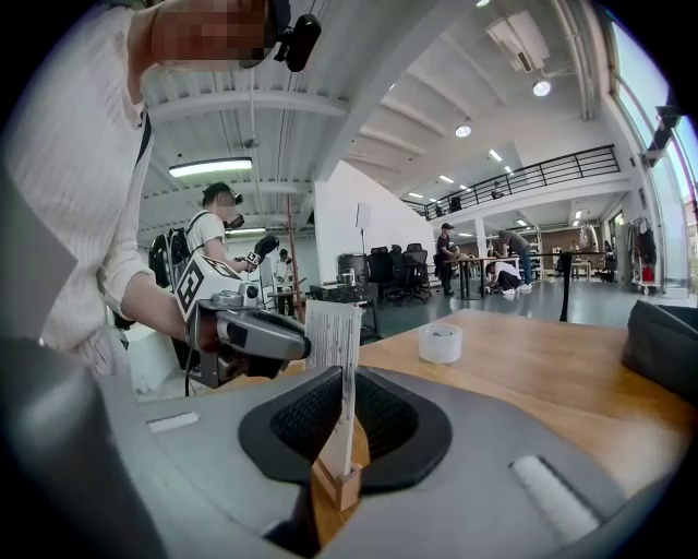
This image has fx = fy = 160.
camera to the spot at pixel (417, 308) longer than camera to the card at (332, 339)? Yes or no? yes
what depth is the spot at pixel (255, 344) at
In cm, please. Maybe 13.4cm.
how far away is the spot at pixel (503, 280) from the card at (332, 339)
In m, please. Best guess: 3.786m.
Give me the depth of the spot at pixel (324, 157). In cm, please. It's about 208.9cm away.
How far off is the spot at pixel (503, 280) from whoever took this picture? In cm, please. 247.9cm, roughly.
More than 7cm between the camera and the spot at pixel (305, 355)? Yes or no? yes
